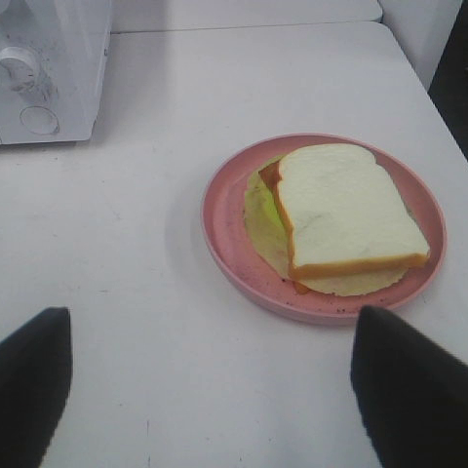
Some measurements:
Please report the distance between the lens and the pink plate. [inches] No need to be exact. Answer: 17 inches
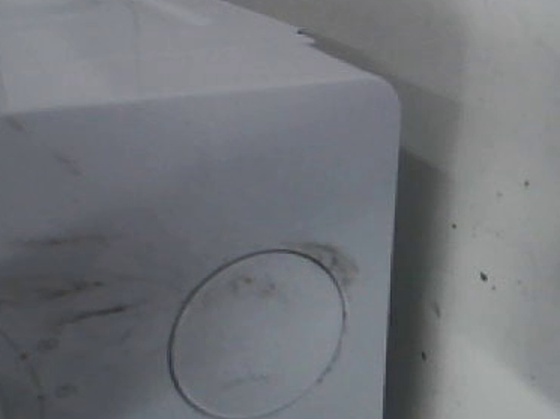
Please report the distance between the lens and the round button at (257, 334). [inches] No need to be exact. Answer: 5 inches
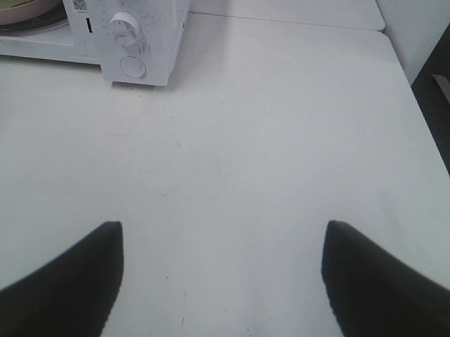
Please report the distance between the lens and the round button at (131, 66). [inches] No need to be exact. Answer: 19 inches
